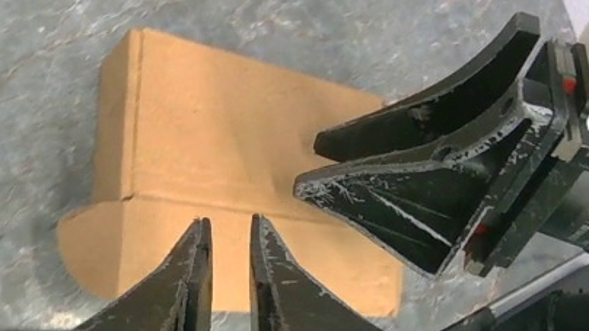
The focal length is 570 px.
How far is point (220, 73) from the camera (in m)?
0.31
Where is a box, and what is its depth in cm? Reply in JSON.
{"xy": [207, 130], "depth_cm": 30.0}
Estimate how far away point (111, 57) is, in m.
0.31
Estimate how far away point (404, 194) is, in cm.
25.7
